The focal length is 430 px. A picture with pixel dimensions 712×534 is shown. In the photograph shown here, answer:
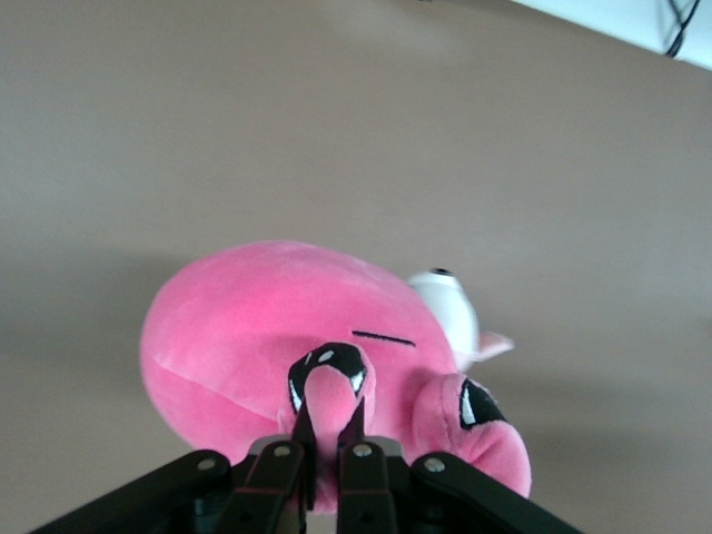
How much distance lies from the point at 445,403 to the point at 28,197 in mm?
487

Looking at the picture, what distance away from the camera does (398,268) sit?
54.6 cm

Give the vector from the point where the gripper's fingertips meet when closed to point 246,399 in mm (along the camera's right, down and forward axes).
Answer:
(-39, -7, 22)

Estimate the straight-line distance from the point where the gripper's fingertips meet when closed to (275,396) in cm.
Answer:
3.4

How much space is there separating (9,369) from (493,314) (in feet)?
1.861

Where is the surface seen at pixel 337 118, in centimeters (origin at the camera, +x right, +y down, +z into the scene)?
(-2.6, -18.4, 51.7)

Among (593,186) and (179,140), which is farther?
(593,186)

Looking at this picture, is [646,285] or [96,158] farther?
[646,285]

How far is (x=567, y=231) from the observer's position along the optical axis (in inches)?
23.52

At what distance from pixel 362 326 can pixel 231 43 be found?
16.72 inches

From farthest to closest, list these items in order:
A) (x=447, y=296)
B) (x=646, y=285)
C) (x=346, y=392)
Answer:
(x=646, y=285), (x=447, y=296), (x=346, y=392)

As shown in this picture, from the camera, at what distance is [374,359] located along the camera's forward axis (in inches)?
7.93

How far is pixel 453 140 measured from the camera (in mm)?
552

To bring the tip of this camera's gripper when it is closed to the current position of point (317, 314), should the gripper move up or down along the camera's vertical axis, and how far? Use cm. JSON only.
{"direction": "up", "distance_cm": 4.2}

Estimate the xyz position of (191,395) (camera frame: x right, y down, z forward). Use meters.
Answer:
(-0.075, 0.056, 0.193)

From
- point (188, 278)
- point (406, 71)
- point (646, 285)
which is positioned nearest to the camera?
point (188, 278)

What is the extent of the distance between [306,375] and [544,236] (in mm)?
523

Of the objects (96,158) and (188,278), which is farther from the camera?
(96,158)

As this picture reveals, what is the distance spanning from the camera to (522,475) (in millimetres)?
154

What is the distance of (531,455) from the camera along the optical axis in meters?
0.605

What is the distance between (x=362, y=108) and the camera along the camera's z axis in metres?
0.523

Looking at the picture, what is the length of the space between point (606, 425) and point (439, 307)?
0.425 meters

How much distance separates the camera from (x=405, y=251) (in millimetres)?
546

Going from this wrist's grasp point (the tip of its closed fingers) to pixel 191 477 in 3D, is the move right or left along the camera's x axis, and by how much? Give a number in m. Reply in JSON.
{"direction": "left", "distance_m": 0.031}

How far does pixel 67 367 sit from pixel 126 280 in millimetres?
113

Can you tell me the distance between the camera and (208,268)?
225 millimetres

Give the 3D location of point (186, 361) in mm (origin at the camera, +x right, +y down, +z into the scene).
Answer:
(-79, 41, 196)
